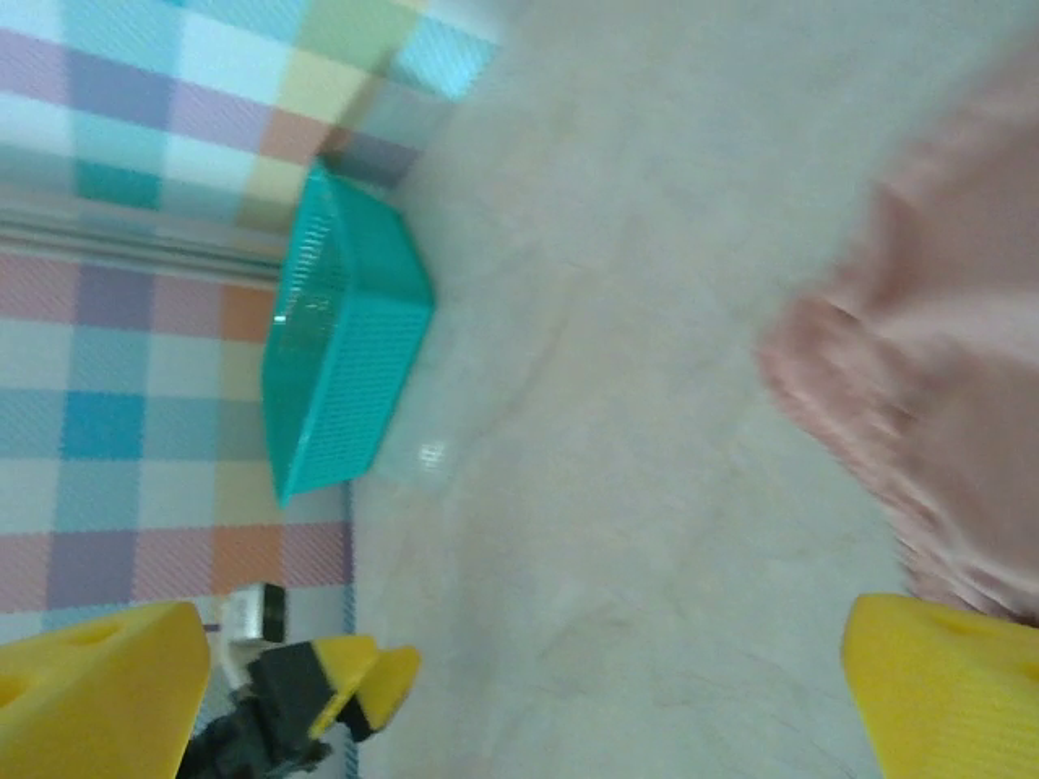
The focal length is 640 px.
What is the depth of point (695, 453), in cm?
35.5
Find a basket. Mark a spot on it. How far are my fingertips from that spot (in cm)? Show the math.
Where the fingertips would meet: at (522, 632), depth ≈ 9.3 cm
Basket: at (354, 296), depth ≈ 58.1 cm
Forward = object depth - fingertip depth = 58.1 - 9.3 = 48.8 cm
Right of the fingertips ≈ -14.5 cm
Down from the fingertips ≈ -12.2 cm
Total distance = sqrt(forward^2 + right^2 + down^2) = sqrt(48.8^2 + (-14.5)^2 + (-12.2)^2) = 52.4 cm
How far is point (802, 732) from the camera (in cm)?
28.9
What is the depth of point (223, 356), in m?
0.901
